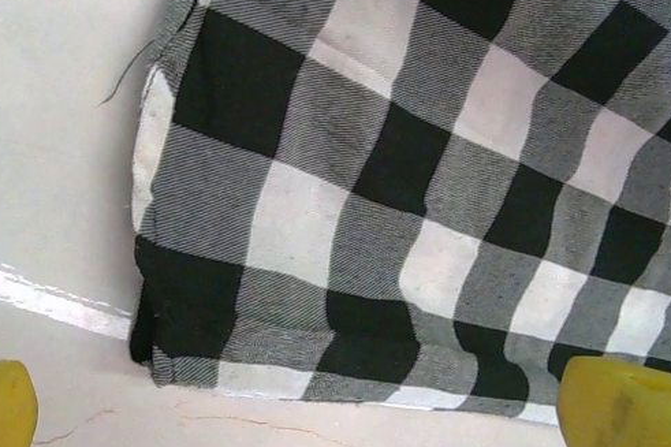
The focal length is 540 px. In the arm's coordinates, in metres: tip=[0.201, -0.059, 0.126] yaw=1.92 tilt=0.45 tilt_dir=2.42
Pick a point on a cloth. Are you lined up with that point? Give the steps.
Cloth: at (429, 156)
Where the gripper would land: (178, 226)
Offset right in the picture ~ 0.105 m
Offset up in the picture ~ 0.014 m
Picture right, in the arm's axes = (cos(yaw), sin(yaw)) = (cos(1.92), sin(1.92)) = (-0.342, 0.940)
Picture up, in the arm's axes = (-sin(yaw), cos(yaw)) = (-0.940, -0.342)
Move = offset right * picture right + offset up * picture up = 0.105 * (-0.342, 0.940) + 0.014 * (-0.940, -0.342) = (-0.049, 0.094) m
New position = tip + move = (0.201, -0.059) + (-0.049, 0.094) = (0.152, 0.035) m
Distance to move = sqrt((-0.049)**2 + 0.094**2) = 0.106 m
Lined up (within 0.02 m)? 0.106 >= 0.02, so no
